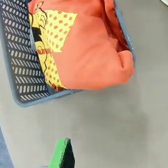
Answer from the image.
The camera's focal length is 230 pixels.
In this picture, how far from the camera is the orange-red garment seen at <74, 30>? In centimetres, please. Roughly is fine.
35cm

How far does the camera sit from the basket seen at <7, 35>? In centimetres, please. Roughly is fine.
43cm

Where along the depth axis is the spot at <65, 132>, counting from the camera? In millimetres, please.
500mm

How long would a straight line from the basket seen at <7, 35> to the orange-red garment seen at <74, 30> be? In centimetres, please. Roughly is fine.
16cm

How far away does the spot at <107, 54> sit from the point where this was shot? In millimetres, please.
298mm

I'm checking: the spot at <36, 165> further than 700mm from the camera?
No

